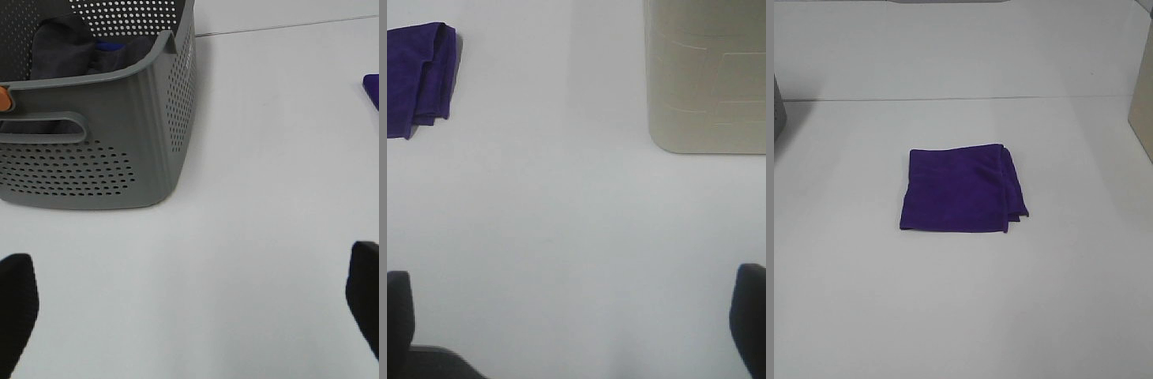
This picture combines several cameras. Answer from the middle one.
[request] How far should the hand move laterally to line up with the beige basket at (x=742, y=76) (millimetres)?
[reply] My estimate is 139 mm right.
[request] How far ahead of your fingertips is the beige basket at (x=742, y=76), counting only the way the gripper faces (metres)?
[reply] I'd say 0.235 m.
